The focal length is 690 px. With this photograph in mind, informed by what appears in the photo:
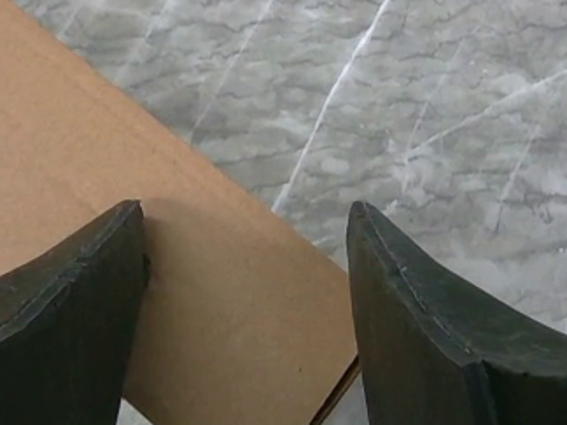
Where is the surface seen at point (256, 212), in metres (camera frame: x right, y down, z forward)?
(-0.006, 0.000, 0.155)

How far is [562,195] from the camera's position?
26.3cm

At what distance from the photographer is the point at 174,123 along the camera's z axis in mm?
253

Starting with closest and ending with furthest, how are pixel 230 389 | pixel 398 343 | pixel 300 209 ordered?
pixel 398 343 → pixel 230 389 → pixel 300 209

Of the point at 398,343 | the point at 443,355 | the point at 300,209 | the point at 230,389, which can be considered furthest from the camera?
the point at 300,209

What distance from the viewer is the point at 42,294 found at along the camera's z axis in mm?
94

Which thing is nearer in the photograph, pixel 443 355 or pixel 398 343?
pixel 443 355

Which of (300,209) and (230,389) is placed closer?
(230,389)

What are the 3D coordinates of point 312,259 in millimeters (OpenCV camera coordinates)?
(6, 10, 154)

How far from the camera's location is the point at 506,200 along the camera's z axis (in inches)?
10.26

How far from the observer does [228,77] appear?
10.19 inches

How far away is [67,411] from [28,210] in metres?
0.063

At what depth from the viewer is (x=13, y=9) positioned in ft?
0.521

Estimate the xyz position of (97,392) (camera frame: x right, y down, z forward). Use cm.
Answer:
(-3.0, 2.9, 11.3)

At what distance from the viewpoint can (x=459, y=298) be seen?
0.310ft

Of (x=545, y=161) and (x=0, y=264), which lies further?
(x=545, y=161)

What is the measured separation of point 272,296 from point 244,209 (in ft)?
0.066

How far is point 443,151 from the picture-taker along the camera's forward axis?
26.2 cm

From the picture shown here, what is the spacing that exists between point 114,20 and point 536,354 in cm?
22.5

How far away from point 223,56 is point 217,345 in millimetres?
143

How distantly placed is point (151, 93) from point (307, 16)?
2.71 inches

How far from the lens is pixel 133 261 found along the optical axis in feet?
0.451

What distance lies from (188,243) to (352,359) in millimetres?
43
